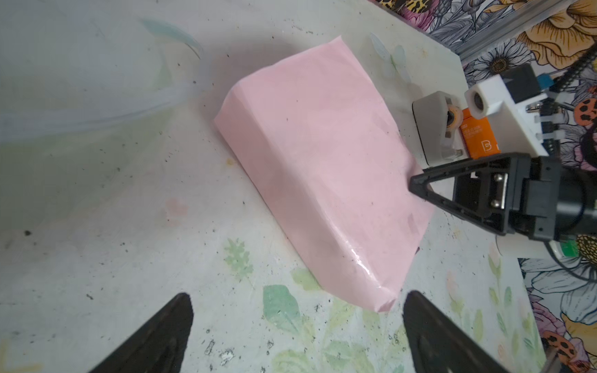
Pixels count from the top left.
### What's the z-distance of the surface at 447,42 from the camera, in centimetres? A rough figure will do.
63 centimetres.

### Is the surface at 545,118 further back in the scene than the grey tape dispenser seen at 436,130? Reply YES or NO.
NO.

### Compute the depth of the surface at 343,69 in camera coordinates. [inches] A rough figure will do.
9 inches.

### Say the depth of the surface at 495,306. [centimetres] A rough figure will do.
44 centimetres.

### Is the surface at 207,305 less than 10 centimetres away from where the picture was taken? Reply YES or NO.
NO.

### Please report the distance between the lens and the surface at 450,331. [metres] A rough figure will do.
0.07 metres.

